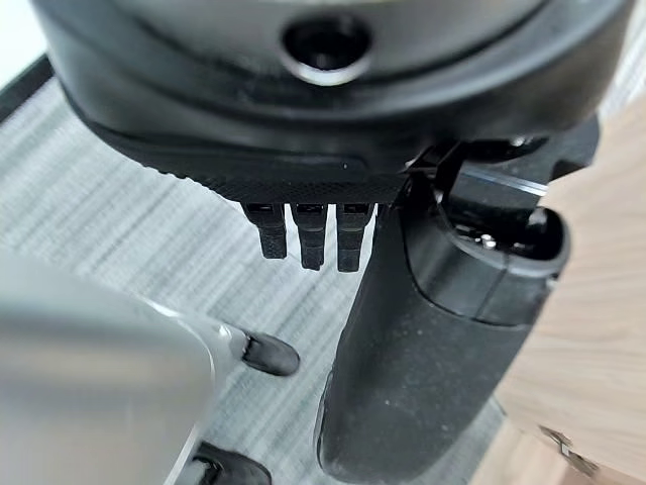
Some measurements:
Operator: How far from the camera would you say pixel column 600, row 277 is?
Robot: Roughly 28.4 centimetres from the viewpoint.
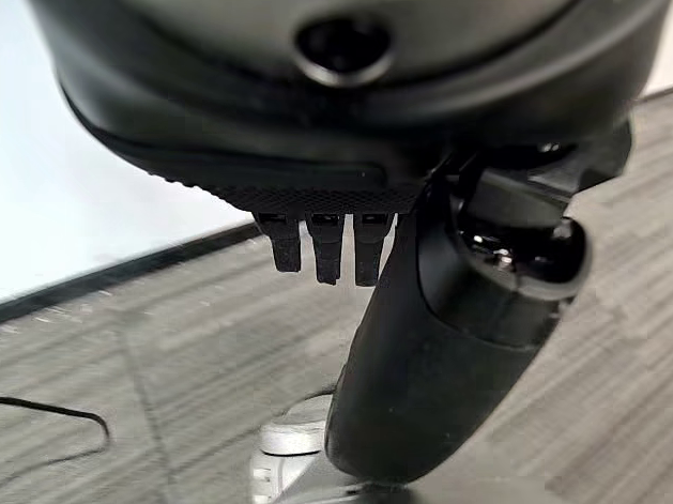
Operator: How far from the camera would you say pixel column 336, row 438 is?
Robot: Roughly 9.5 centimetres from the viewpoint.
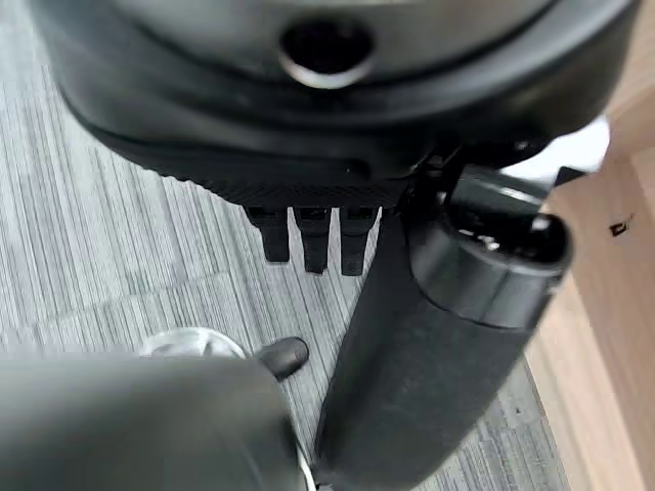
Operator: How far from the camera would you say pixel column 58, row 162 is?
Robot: Roughly 55.8 centimetres from the viewpoint.
